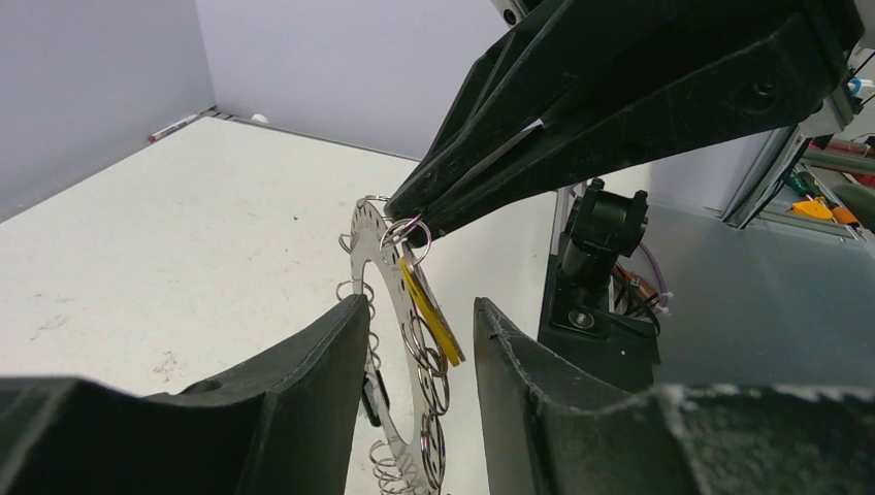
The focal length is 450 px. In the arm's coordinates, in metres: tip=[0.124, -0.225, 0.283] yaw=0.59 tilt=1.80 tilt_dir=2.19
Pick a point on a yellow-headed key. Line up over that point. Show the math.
Yellow-headed key: at (433, 315)
Where the gripper would land: (419, 303)
Gap right in the picture ≈ 0.005 m
Gap up in the picture ≈ -0.005 m
Picture right, in the arm's axes = (cos(yaw), sin(yaw)) = (cos(0.59), sin(0.59)) = (0.831, 0.556)
Picture up, in the arm's axes = (-sin(yaw), cos(yaw)) = (-0.556, 0.831)
Move = gap right × picture right + gap up × picture up = 0.005 × (0.831, 0.556) + (-0.005) × (-0.556, 0.831) = (0.007, -0.001) m
Goal = tip + move = (0.124, -0.225) + (0.007, -0.001) = (0.131, -0.226) m
Distance to move = √(0.007² + (-0.001)²) = 0.007 m
Already lined up (within 0.02 m)? 0.007 < 0.02, so yes
